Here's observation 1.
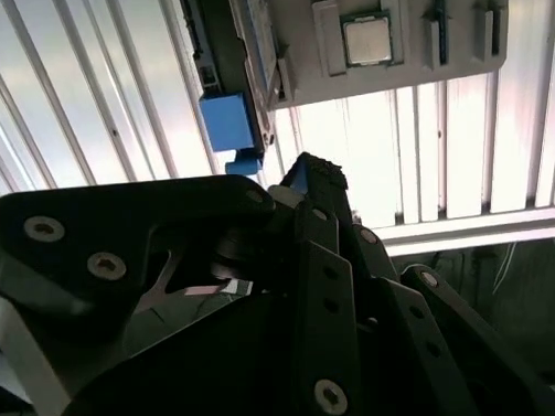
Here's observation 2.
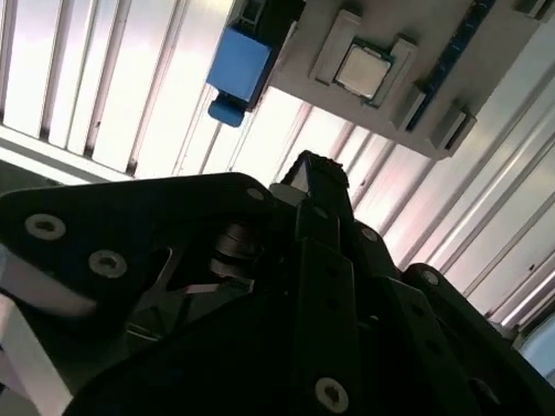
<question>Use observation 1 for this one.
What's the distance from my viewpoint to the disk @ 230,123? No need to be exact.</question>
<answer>20 cm</answer>
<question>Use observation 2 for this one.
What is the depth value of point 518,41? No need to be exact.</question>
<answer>32 cm</answer>
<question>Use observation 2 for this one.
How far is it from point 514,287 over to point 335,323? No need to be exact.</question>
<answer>44 cm</answer>
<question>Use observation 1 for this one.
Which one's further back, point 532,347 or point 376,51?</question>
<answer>point 532,347</answer>
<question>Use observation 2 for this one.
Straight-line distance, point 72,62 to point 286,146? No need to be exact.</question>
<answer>19 cm</answer>
